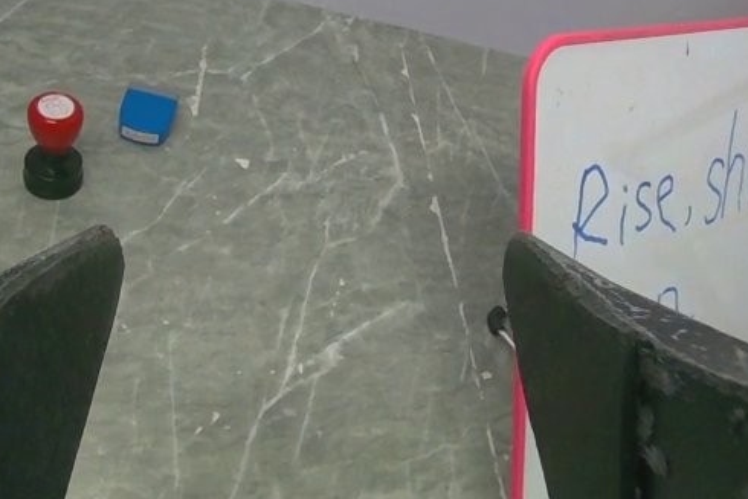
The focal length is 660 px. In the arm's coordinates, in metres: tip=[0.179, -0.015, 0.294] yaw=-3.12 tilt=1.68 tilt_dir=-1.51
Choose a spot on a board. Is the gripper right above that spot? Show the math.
Board: at (689, 118)
Going straight down, the gripper lands: below the picture
Offset right in the picture ≈ 0.253 m
Offset up in the picture ≈ 0.213 m
Picture right, in the arm's axes = (cos(yaw), sin(yaw)) = (cos(-3.12), sin(-3.12)) = (-1.000, -0.022)
Picture up, in the arm's axes = (-sin(yaw), cos(yaw)) = (0.022, -1.000)
Move = offset right × picture right + offset up × picture up = 0.253 × (-1.000, -0.022) + 0.213 × (0.022, -1.000) = (-0.248, -0.219) m
Target = tip + move = (0.179, -0.015) + (-0.248, -0.219) = (-0.069, -0.234) m
Distance to move = √((-0.248)² + (-0.219)²) = 0.331 m
Lined up (within 0.02 m)? 0.331 ≥ 0.02, so no
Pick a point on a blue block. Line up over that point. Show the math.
Blue block: at (148, 104)
Going straight down, the gripper lands: below the picture
Offset right in the picture ≈ -0.069 m
Offset up in the picture ≈ 0.328 m
Picture right, in the arm's axes = (cos(yaw), sin(yaw)) = (cos(-3.12), sin(-3.12)) = (-1.000, -0.022)
Picture up, in the arm's axes = (-sin(yaw), cos(yaw)) = (0.022, -1.000)
Move = offset right × picture right + offset up × picture up = -0.069 × (-1.000, -0.022) + 0.328 × (0.022, -1.000) = (0.076, -0.326) m
Target = tip + move = (0.179, -0.015) + (0.076, -0.326) = (0.255, -0.341) m
Distance to move = √(0.076² + (-0.326)²) = 0.335 m
Lined up to begin with (within 0.02 m)? 0.335 ≥ 0.02, so no
